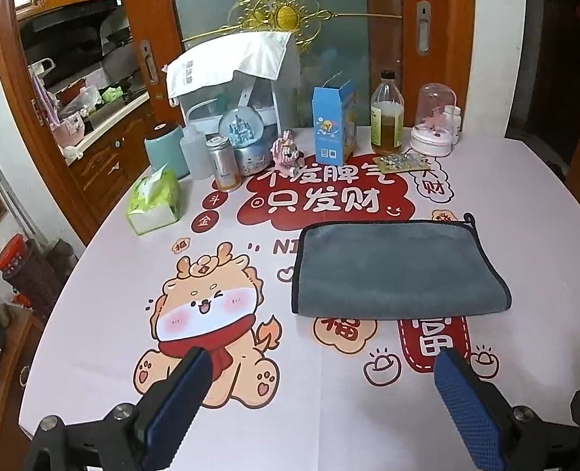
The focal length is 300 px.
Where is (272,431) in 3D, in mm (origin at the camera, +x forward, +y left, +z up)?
(274, 24, -212)

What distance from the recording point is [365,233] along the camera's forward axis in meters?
0.462

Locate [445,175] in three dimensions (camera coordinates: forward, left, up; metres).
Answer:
(0.573, -0.331, 0.138)

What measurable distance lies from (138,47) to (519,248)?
112.3 centimetres

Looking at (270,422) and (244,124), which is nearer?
(270,422)

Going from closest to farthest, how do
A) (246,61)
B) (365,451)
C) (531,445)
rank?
(531,445) < (365,451) < (246,61)

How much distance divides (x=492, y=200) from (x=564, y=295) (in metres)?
0.248

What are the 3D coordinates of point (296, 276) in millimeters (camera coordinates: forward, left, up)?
(398, -8, -55)

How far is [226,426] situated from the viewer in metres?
0.284

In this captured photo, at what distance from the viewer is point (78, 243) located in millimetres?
1306

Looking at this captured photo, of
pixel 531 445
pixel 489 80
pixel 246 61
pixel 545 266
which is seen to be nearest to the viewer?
pixel 531 445

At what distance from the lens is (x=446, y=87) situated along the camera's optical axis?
1.798 ft

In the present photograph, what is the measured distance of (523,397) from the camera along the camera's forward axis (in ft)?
0.768

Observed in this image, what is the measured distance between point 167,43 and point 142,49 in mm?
108

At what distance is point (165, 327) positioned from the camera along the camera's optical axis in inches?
15.63

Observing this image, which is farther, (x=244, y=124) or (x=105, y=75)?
(x=105, y=75)

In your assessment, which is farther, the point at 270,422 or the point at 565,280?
the point at 565,280

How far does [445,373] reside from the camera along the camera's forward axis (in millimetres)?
94

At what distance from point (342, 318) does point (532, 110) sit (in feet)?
11.653

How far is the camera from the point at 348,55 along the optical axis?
2.347ft

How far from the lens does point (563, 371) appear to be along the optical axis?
236mm

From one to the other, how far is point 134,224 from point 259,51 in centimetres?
44.7

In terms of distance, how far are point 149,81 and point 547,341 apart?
1.162 m
